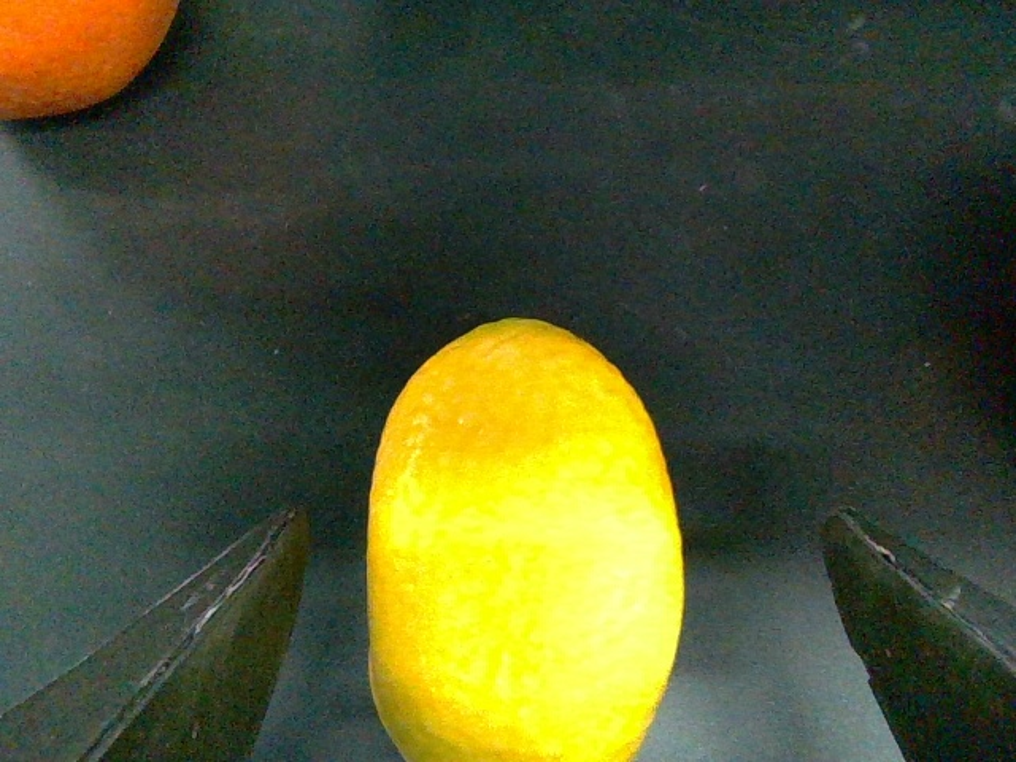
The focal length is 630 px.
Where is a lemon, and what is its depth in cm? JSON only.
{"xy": [524, 548], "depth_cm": 8.3}
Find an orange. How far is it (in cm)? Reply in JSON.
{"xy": [72, 48], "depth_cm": 14.8}
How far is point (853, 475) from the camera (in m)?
0.140
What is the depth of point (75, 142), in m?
0.172
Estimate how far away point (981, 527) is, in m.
0.136
